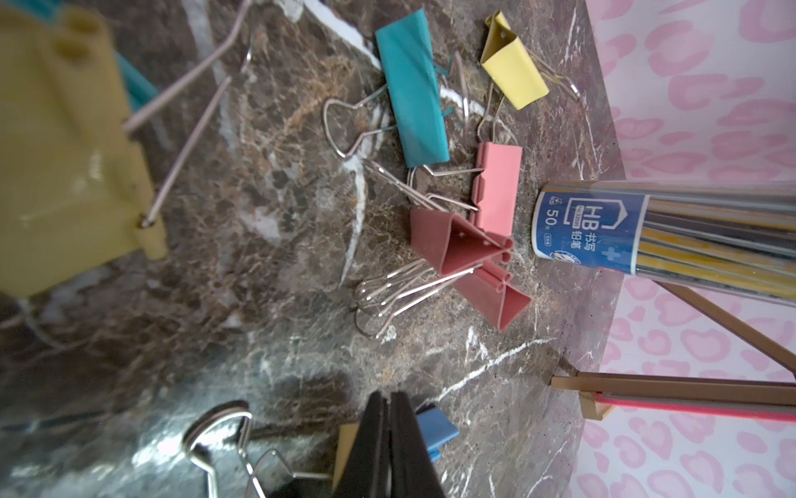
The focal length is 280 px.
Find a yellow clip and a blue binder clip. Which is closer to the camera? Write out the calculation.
Yellow clip: pixel (507, 61), depth ≈ 15.2 cm
Blue binder clip: pixel (402, 38), depth ≈ 10.3 cm
Depths: 10.3 < 15.2
Answer: blue binder clip
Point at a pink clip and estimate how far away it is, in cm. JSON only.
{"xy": [496, 184], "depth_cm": 16.6}
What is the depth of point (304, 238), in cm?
10.5
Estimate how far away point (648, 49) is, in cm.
30.8
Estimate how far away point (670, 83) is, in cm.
33.6
